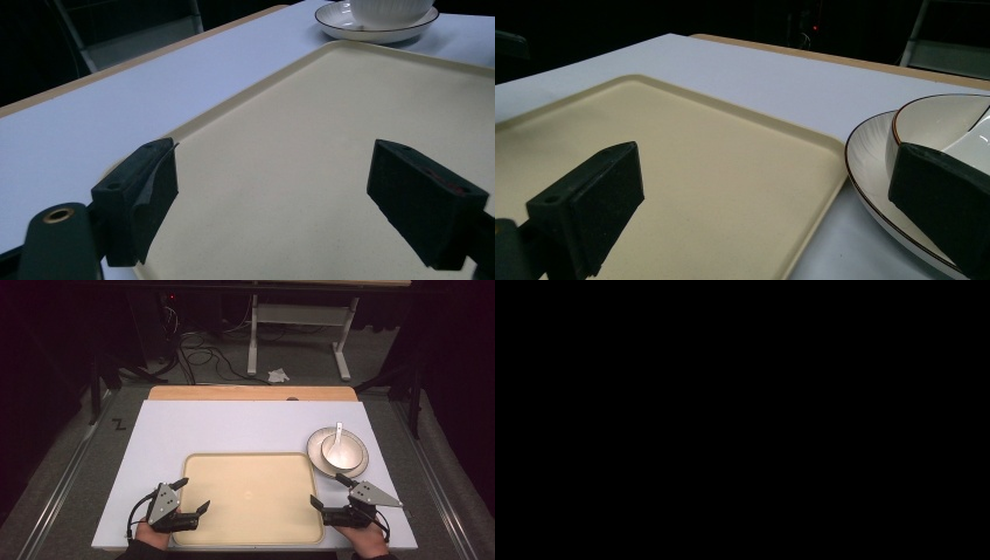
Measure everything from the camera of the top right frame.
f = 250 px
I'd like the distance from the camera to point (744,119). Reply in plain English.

The depth is 0.305 meters.

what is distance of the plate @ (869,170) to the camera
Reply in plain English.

Estimated at 0.217 meters.

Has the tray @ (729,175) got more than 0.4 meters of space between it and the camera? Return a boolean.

false

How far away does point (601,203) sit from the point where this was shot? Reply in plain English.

I'd say 0.067 meters.

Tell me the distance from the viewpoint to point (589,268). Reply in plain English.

0.063 meters or so.

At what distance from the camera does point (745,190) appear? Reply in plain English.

I'd say 0.216 meters.

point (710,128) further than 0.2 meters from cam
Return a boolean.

true

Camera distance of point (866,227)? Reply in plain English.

Maybe 0.184 meters.

